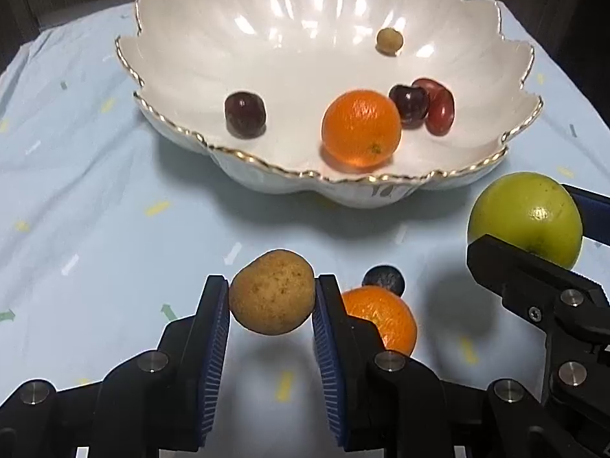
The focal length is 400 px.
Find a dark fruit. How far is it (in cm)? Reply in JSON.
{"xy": [243, 109], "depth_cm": 24.5}
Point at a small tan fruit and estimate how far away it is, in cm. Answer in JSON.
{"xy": [272, 291], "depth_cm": 10.9}
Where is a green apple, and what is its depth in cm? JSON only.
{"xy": [524, 209], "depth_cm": 11.8}
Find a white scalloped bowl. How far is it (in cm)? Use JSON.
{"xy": [287, 28], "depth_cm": 33.5}
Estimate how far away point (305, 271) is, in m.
0.115
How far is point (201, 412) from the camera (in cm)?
6.9
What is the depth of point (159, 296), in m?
0.199
